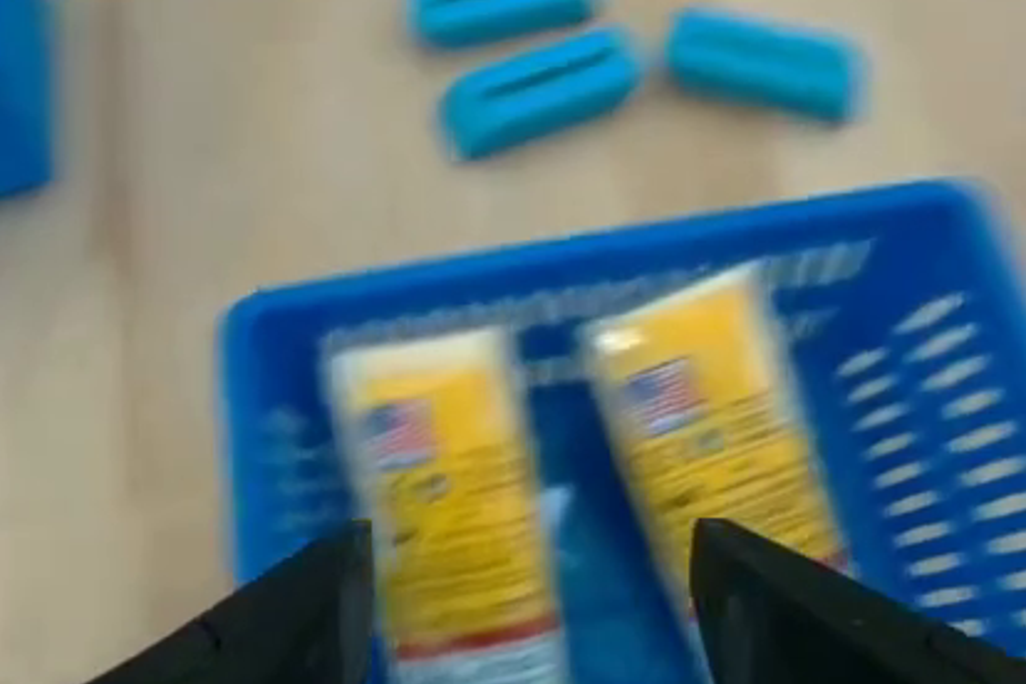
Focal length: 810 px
If you pull the light-blue block near (739, 60) toward the centre of the photo, on which side of it are you, right or left? Answer: Left.
If this image were projected onto a see-through screen, is the light-blue block near (739, 60) on the left or right for viewers behind the screen? Answer: Left.
